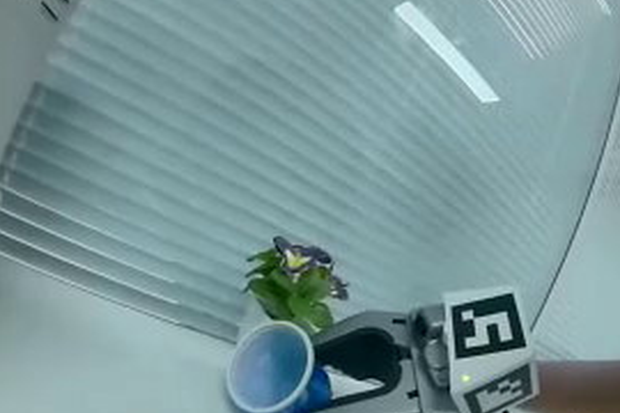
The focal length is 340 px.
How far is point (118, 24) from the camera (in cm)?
29.1
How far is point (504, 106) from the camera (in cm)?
52.0
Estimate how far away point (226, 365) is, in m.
0.346
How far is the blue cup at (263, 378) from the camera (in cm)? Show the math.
Physical span ≈ 7.6 cm
Edge pixels: (227, 394), (314, 356)
Span in the image = √((314 − 227)² + (394 − 356)²) = 95 px
Depth = focal length × physical span ÷ span in the image = 340 × 7.6 ÷ 95 = 27.2 cm
